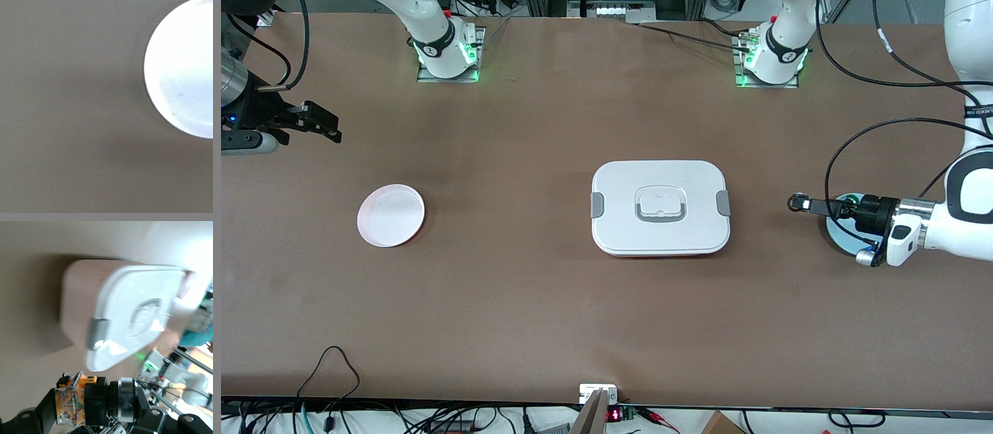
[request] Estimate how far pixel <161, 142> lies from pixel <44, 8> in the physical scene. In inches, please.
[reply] 9.1
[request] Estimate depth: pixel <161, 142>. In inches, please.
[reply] 22.5
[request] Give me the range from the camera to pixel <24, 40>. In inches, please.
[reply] 22.1
